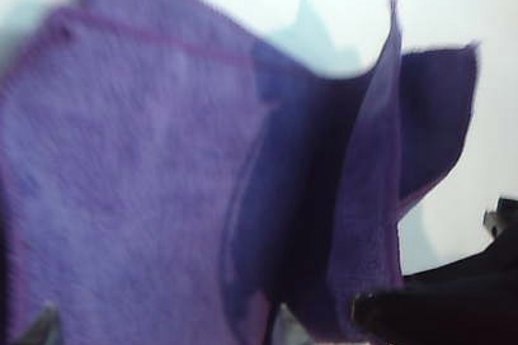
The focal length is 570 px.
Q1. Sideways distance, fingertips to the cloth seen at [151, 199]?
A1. 0.019 metres left

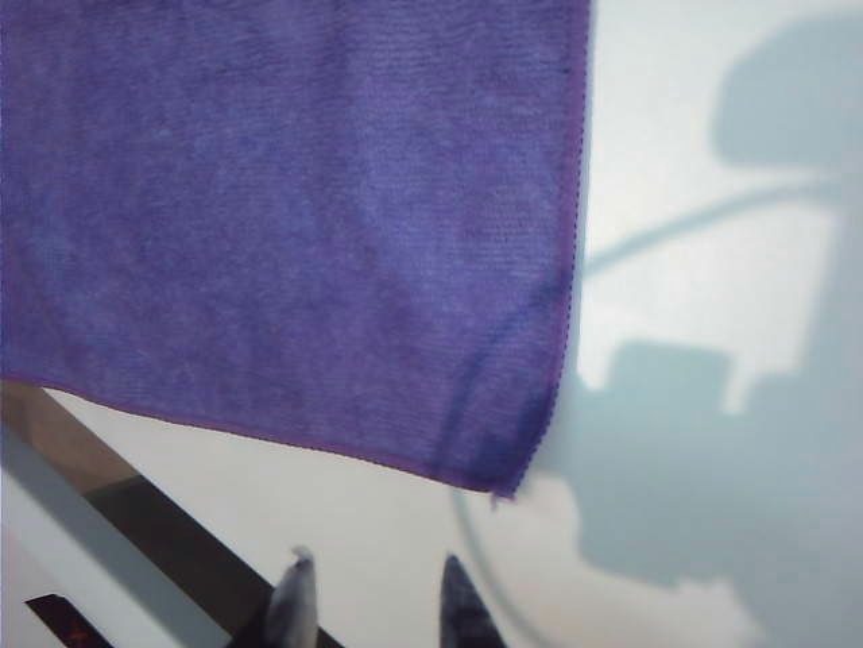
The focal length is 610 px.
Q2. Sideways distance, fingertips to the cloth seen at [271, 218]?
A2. 0.048 metres left

